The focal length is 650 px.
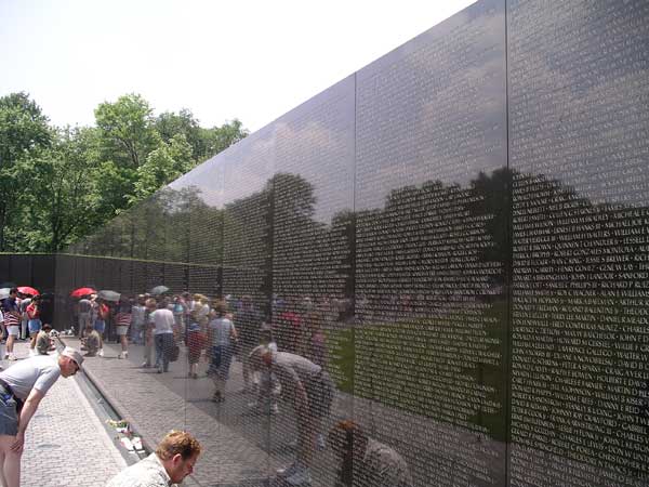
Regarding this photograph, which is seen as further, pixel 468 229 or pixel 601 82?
pixel 468 229

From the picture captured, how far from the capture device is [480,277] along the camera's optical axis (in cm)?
346

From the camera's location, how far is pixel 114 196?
47250 millimetres

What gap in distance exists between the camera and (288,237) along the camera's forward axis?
6016 millimetres

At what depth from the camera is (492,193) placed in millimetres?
3453

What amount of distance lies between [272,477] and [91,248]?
658 inches

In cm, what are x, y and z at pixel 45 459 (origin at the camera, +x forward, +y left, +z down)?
(923, 397, 307)

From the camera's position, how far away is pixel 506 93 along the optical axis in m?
3.45

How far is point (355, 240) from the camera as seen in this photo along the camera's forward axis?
4.82m

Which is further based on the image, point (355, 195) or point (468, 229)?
point (355, 195)

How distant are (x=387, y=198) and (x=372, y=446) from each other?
5.45ft

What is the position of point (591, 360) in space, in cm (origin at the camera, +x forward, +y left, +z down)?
(279, -115, 51)

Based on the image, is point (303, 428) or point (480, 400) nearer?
point (480, 400)

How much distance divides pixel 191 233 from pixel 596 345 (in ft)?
23.1

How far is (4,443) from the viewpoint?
21.0ft

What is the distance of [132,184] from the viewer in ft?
155

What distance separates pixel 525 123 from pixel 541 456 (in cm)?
162

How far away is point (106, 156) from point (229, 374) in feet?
151

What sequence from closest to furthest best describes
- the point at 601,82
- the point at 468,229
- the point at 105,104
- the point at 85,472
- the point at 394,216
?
the point at 601,82 < the point at 468,229 < the point at 394,216 < the point at 85,472 < the point at 105,104

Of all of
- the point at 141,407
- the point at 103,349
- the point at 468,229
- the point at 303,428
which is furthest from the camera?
the point at 103,349

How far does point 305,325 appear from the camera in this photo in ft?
17.9

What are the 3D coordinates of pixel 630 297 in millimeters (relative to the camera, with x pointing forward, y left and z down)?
(2658, -1254, 220)

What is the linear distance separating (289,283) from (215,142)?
2493 inches
